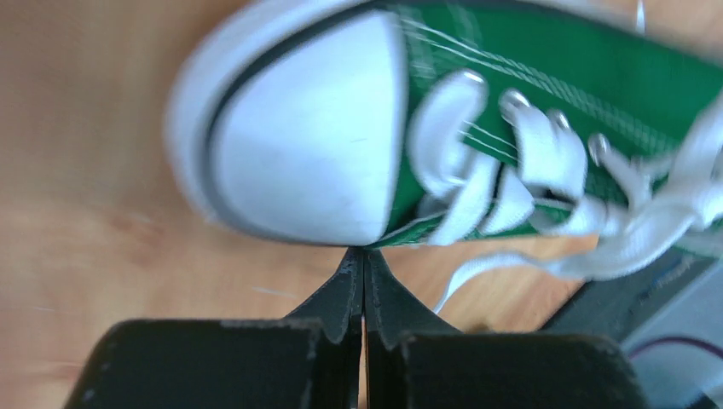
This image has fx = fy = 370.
1. what depth is the spot at (x=637, y=175) at
In centimeters, please. Leave out the unit.
12.2
2. what depth is the spot at (x=280, y=313) at
In centimeters, please. Leave out the unit.
19.1
3. what depth is the spot at (x=257, y=49) at
In centimeters, please. Leave out the unit.
9.1
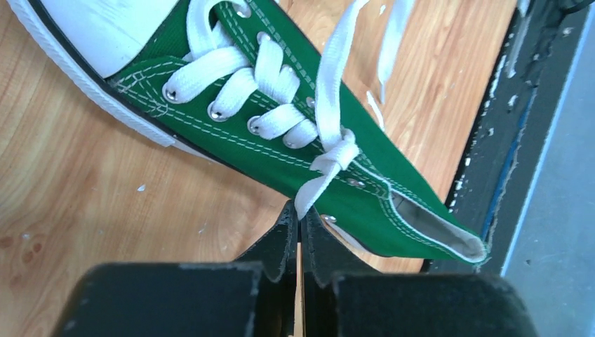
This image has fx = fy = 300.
4. what depth is the spot at (x=104, y=230) at
In centimeters, please. Leave out the unit.
15.1
5. what depth is the spot at (x=131, y=218) at
In centimeters, please. Leave out the unit.
15.6
6. what depth is the spot at (x=572, y=128) at
In centimeters, please. Leave out the unit.
36.6
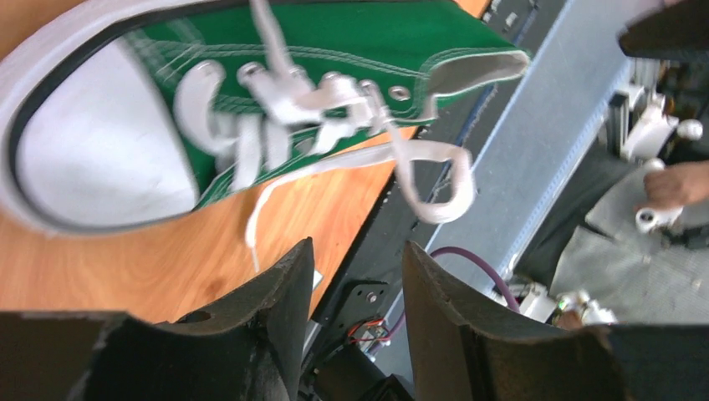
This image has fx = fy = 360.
7. what depth is the spot at (x=581, y=149) at
In centimeters, please. Leave out the unit.
72.0
8. what depth is the spot at (x=61, y=255) at
In centimeters, please. Leave out the unit.
16.6
9. what depth is the spot at (x=680, y=145) at
In centimeters, please. Leave out the unit.
83.2
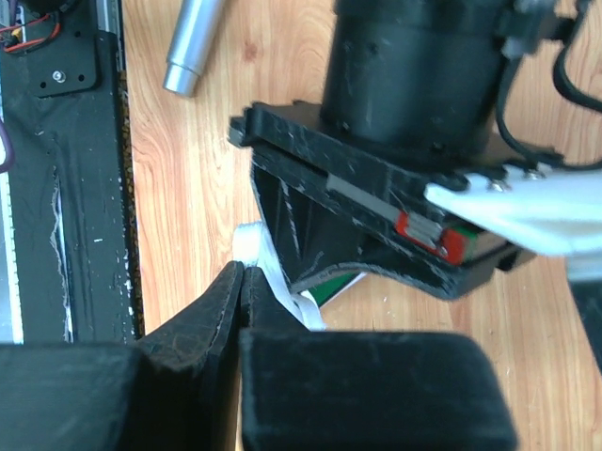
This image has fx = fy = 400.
10. what depth is the spot at (x=442, y=204) at
In centimeters, please. Leave out the unit.
10.2
11. what depth is the spot at (x=497, y=212) at
In centimeters, please. Leave out the unit.
9.6
12. what depth is the spot at (x=305, y=233) at
In centimeters, please. Leave out the unit.
17.3
